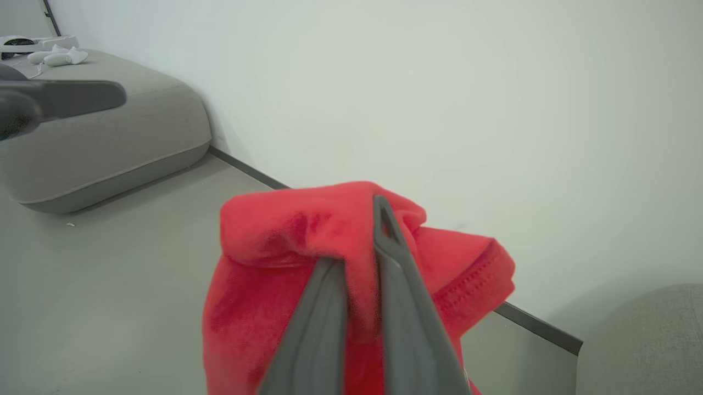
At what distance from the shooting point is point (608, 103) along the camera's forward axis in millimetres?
296
